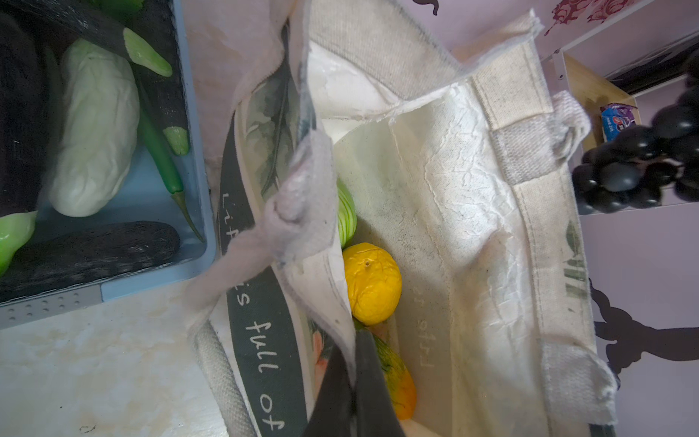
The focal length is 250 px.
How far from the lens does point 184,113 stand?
0.240 meters

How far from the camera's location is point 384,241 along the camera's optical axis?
0.258 m

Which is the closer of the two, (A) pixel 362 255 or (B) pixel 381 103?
(B) pixel 381 103

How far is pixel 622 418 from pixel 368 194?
0.779 meters

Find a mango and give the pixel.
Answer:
(401, 381)

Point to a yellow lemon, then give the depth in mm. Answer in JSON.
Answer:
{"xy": [371, 283], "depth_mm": 231}

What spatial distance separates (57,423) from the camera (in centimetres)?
19.7

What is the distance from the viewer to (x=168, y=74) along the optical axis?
0.200m

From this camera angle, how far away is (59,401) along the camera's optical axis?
19.9cm

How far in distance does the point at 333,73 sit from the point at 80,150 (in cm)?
21.2

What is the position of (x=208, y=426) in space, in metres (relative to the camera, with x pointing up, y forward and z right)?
(-0.179, 0.240, -0.130)

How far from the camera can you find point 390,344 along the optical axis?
248mm

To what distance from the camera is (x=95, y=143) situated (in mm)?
188

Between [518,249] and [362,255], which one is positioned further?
[362,255]

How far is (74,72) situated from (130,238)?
0.122 m

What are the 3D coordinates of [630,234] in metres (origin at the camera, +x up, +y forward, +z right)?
(-0.032, 0.548, 0.614)

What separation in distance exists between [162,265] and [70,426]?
0.410ft

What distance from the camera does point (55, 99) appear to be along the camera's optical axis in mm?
172

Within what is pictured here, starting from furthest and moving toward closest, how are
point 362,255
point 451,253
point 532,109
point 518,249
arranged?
point 362,255 > point 451,253 > point 518,249 > point 532,109
